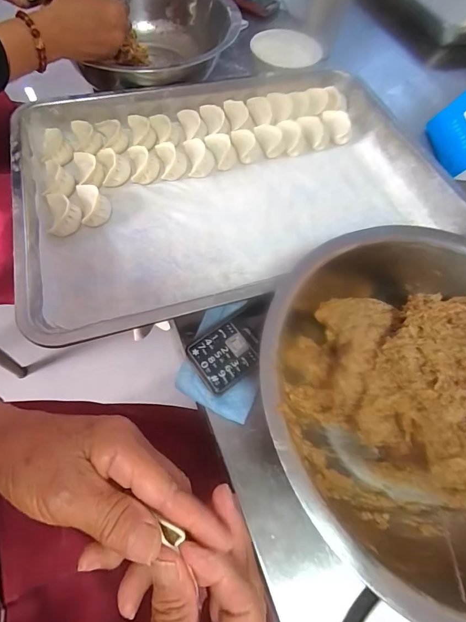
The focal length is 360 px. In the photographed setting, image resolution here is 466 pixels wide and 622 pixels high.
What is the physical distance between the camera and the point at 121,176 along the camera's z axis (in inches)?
16.52

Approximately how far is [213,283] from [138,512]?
0.765 ft

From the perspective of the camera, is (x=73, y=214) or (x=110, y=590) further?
(x=73, y=214)

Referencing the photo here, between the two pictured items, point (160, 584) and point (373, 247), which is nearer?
point (160, 584)

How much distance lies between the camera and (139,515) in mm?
203

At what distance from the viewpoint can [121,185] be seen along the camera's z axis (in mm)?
426

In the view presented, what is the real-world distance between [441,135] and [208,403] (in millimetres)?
507

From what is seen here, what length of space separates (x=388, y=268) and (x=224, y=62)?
0.464 metres

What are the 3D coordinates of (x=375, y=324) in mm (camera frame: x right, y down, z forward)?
(123, 9, 326)

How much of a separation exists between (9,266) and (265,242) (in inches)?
13.78

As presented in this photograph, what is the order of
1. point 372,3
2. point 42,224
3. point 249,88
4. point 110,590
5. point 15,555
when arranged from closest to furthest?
point 15,555, point 110,590, point 42,224, point 249,88, point 372,3

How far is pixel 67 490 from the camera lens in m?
0.190

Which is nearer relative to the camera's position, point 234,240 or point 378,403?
point 378,403

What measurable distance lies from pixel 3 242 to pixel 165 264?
0.782 ft

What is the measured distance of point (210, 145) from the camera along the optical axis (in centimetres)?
46.3

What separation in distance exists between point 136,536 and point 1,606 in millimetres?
142

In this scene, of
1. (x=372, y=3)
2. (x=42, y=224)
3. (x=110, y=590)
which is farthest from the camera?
(x=372, y=3)

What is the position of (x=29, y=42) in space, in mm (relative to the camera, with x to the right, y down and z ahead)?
(-216, -285, 332)

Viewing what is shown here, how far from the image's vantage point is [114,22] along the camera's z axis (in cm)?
36.3

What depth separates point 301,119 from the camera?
0.497m

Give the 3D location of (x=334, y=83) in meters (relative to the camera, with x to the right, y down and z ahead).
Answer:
(0.150, -0.340, 0.510)

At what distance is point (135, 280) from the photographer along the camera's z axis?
1.237ft

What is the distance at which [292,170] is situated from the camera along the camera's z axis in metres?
0.472
